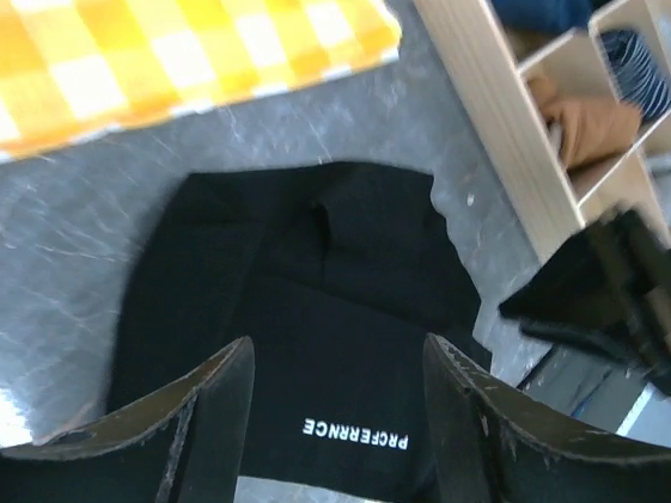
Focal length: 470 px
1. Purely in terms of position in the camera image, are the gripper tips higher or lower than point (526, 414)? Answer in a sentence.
The gripper tips are higher in the camera image.
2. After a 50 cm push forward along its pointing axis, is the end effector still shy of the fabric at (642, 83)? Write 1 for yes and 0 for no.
0
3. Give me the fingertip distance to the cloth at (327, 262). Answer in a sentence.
Distance from the claw tips to the cloth at (327, 262) is estimated at 14.4 cm.
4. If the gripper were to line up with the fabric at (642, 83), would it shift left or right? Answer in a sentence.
In the photo, the fabric at (642, 83) is found to the right of the gripper.
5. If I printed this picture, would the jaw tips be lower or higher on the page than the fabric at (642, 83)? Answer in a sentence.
The jaw tips are lower in the picture.
